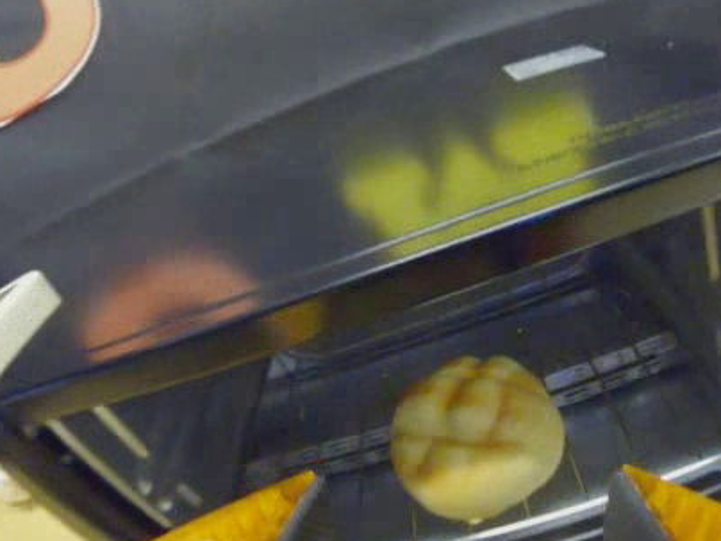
Prompt: Taking depth into account, what's the distance between the spot at pixel (x=322, y=18) and the black electric oven at (x=568, y=145)? I need it in inches. If something is missing from the image, reply 'not visible'.
Response: around 20.9 in

Prompt: What distance separates the spot at pixel (x=712, y=420) from the camera? I need it in inches.
Response: around 9.1 in

Prompt: I want to know how far the spot at pixel (x=716, y=402) is from the camera. I need it in inches.
Response: around 9.0 in

Prompt: Is there a golden bun in view? Return a boolean.
Response: true

